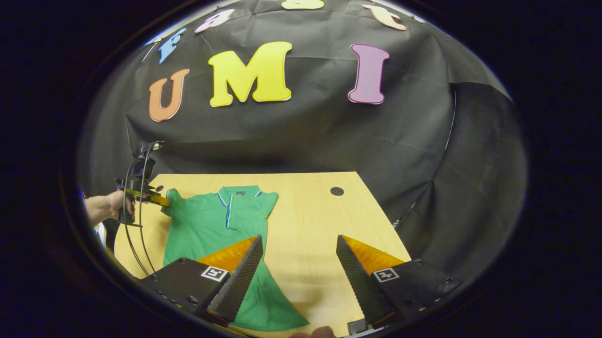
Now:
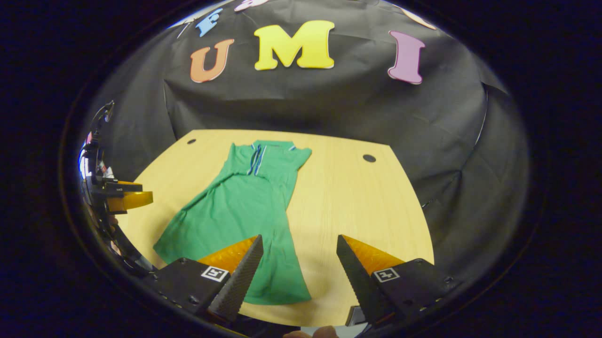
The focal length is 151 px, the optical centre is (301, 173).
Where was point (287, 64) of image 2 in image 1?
[242, 98]
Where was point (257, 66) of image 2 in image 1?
[212, 103]
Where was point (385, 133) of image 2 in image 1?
[351, 160]
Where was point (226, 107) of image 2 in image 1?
[187, 149]
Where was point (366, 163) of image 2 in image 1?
[334, 197]
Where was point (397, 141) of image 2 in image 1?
[363, 166]
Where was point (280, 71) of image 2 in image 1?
[236, 107]
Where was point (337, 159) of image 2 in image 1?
[305, 198]
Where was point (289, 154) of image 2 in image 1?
[256, 201]
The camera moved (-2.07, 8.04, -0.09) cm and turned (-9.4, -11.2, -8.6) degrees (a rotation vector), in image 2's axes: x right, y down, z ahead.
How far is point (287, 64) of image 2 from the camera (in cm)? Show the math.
Same point in image 1: (242, 98)
Lens distortion: too large to triangulate
Depth by eye ≈ 46.3 cm
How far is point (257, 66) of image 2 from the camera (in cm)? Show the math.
Same point in image 1: (212, 103)
Lens distortion: too large to triangulate
Depth by eye ≈ 48.5 cm
